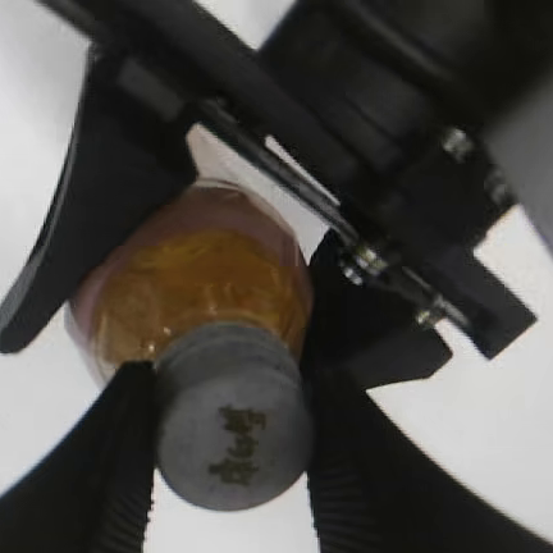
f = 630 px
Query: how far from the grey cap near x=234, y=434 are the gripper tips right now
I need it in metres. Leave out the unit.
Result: 0.018
